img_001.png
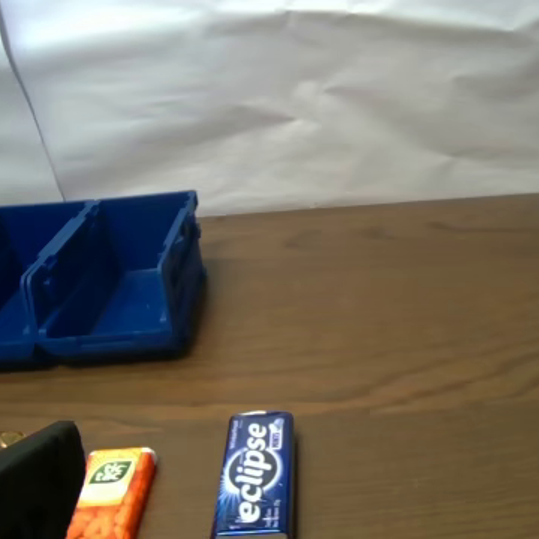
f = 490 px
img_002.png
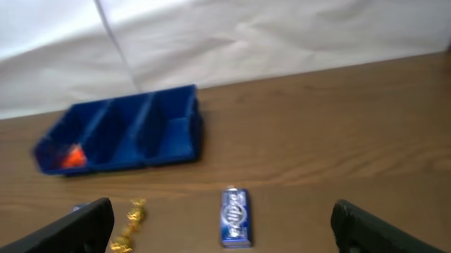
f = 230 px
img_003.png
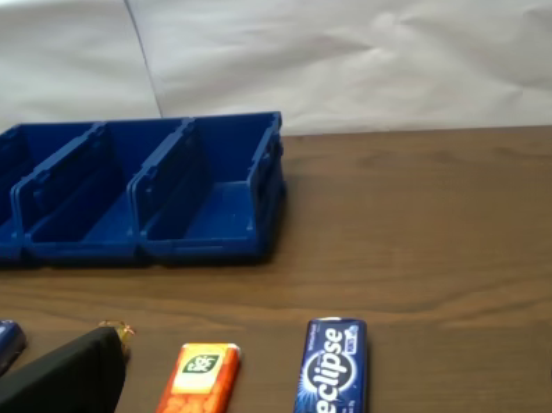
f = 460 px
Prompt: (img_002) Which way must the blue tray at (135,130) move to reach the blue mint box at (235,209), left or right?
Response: Right.

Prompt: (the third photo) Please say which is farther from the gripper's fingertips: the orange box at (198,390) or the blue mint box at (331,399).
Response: The orange box.

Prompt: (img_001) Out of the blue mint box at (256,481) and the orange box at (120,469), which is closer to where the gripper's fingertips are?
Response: The blue mint box.

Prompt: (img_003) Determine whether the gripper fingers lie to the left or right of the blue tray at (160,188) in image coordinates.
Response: Right.

